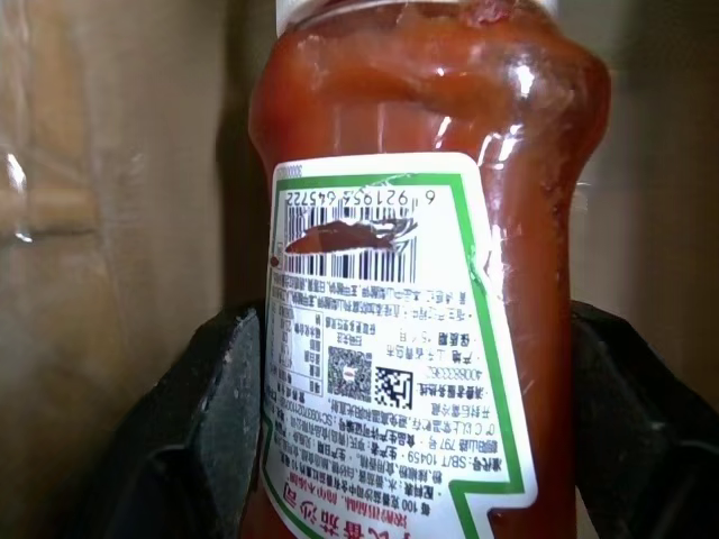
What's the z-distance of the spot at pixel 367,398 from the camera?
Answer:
about 6.7cm
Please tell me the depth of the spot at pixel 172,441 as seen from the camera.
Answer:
about 5.7cm
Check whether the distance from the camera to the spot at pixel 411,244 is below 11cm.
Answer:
yes
